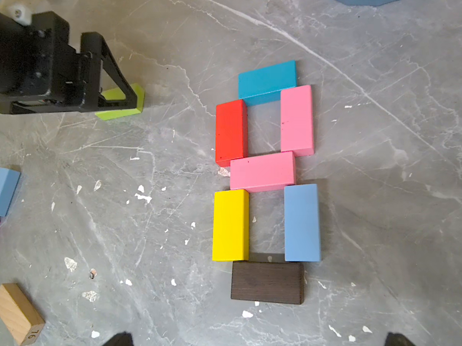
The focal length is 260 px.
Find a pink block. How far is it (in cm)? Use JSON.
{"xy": [258, 174], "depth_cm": 23.6}
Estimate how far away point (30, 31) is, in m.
0.204
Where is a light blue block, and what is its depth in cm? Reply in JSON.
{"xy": [299, 194], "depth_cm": 21.9}
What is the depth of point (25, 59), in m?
0.205
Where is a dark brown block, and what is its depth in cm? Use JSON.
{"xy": [269, 282], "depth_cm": 21.1}
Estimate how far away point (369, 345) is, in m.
0.193
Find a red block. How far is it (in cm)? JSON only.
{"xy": [230, 148], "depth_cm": 25.0}
